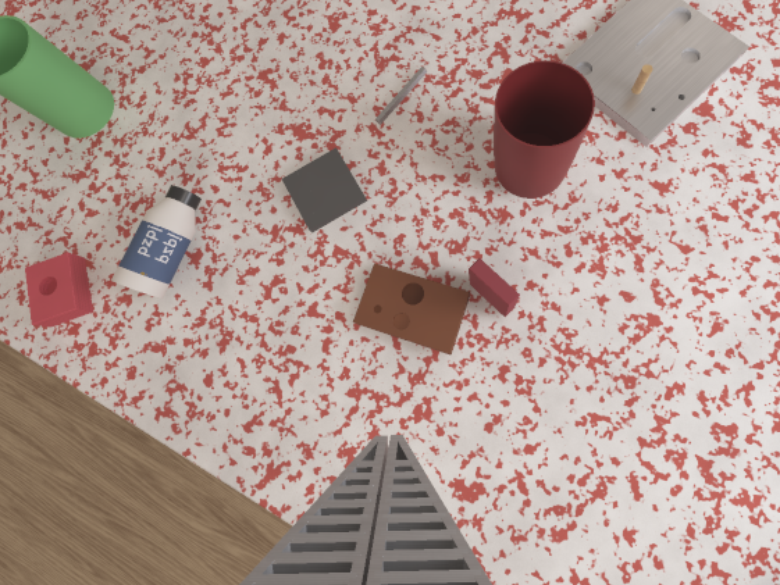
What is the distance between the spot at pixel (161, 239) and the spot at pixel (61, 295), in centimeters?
12.3
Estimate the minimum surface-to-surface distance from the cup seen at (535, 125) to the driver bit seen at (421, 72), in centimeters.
11.5
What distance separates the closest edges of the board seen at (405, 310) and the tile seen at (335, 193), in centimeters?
6.7
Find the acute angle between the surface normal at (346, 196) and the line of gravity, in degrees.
1
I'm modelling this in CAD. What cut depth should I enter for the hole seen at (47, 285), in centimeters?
1.0
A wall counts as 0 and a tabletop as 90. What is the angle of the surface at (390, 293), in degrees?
90
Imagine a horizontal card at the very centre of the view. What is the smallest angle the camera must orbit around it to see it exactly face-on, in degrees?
16
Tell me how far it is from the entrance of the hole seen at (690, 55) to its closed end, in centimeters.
0.5
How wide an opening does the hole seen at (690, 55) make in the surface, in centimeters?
1.8
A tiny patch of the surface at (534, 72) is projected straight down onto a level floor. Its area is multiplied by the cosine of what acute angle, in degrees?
90
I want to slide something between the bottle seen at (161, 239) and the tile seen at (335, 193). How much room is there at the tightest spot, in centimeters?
8.3
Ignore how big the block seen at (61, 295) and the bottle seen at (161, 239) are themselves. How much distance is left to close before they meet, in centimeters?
4.7
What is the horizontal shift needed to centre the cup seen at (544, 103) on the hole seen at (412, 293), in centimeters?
17.5
